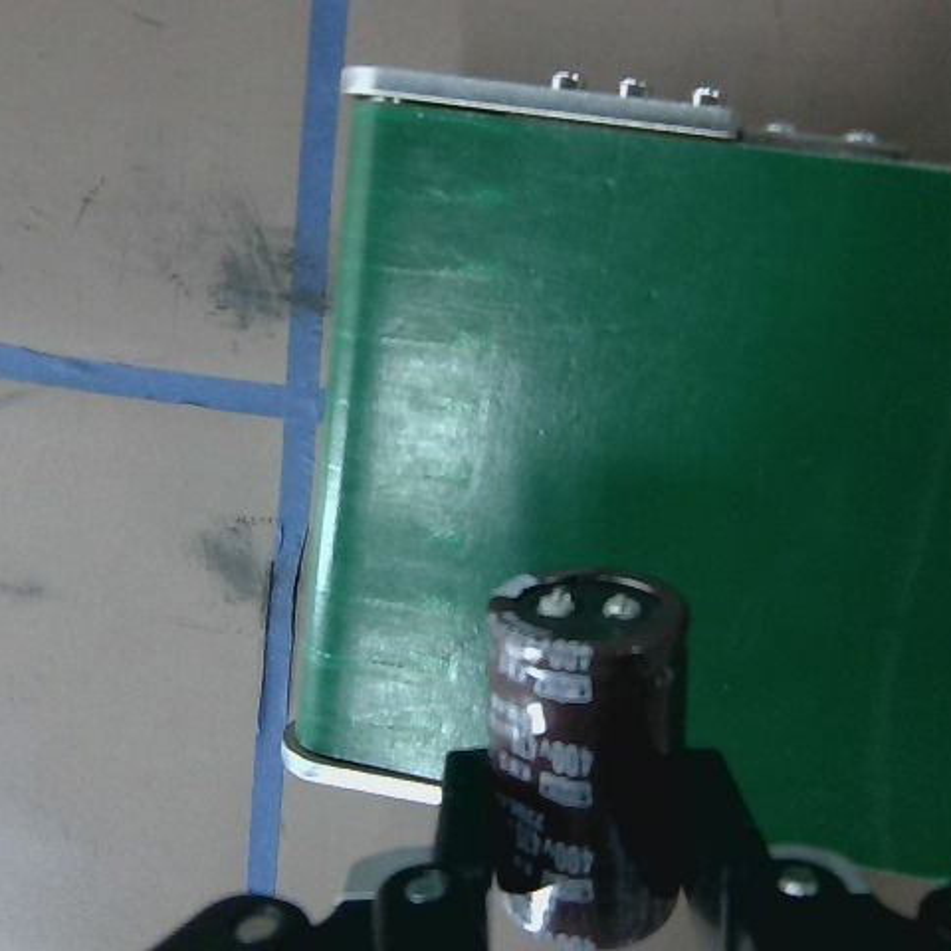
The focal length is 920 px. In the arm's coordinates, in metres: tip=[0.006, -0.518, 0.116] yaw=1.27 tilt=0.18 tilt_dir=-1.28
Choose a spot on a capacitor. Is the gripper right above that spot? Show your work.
Capacitor: pixel (587, 704)
Where the gripper would land: (581, 807)
Error right in the picture ≈ 0.003 m
Error up in the picture ≈ 0.032 m
Picture right, in the arm's axes = (cos(yaw), sin(yaw)) = (cos(1.27), sin(1.27)) = (0.296, 0.955)
Picture up, in the arm's axes = (-sin(yaw), cos(yaw)) = (-0.955, 0.296)
Move = error right × picture right + error up × picture up = 0.003 × (0.296, 0.955) + 0.032 × (-0.955, 0.296) = (-0.030, 0.012) m
New position = tip + move = (0.006, -0.518) + (-0.030, 0.012) = (-0.024, -0.506) m
Length of the move = √((-0.030)² + 0.012²) = 0.032 m
Lined up (within 0.02 m)? 0.032 ≥ 0.02, so no
